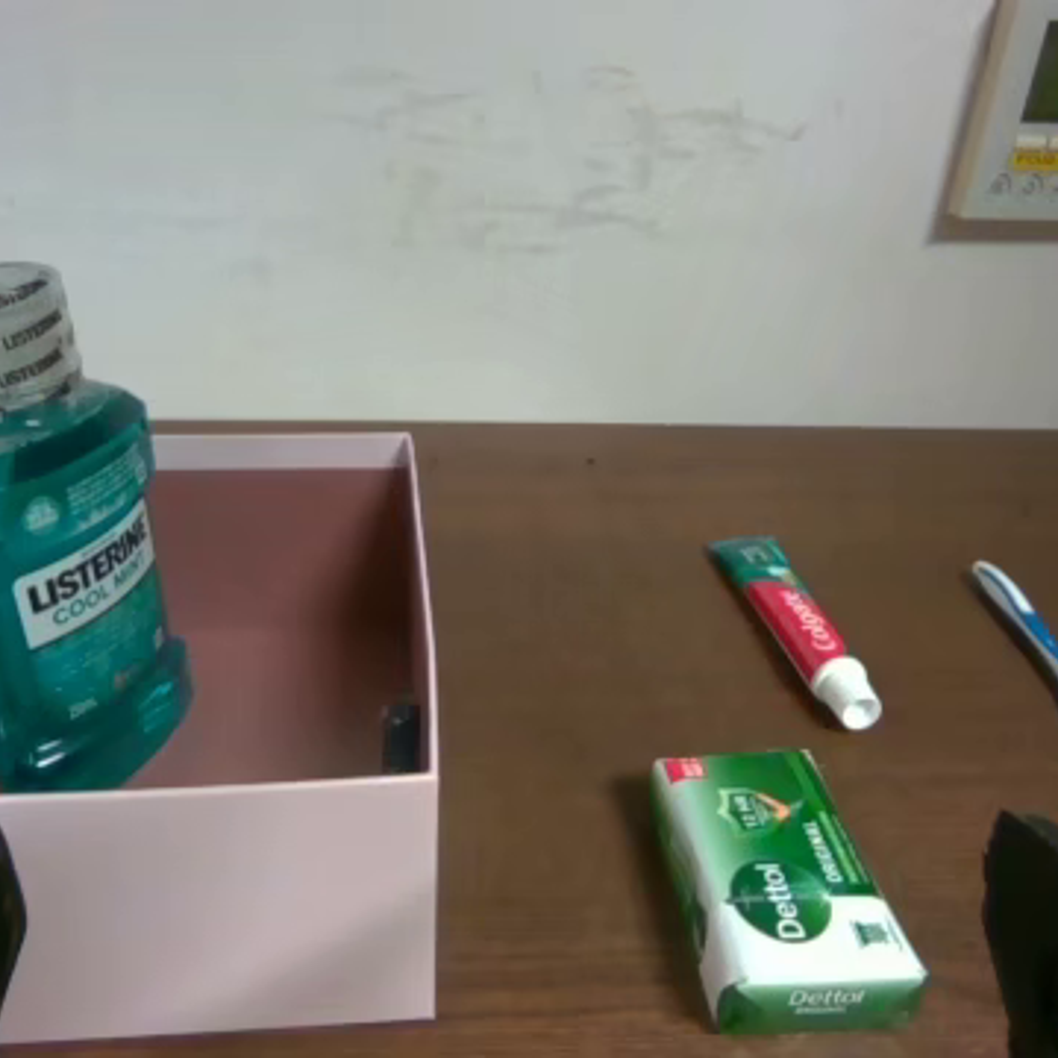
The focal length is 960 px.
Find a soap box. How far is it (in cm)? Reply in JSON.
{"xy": [800, 944], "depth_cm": 25.5}
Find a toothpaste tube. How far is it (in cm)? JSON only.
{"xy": [750, 556], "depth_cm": 46.4}
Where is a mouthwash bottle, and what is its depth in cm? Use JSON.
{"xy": [30, 480], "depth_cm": 26.2}
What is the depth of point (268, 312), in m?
0.59
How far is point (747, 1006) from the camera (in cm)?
25.1
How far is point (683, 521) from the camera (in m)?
0.52
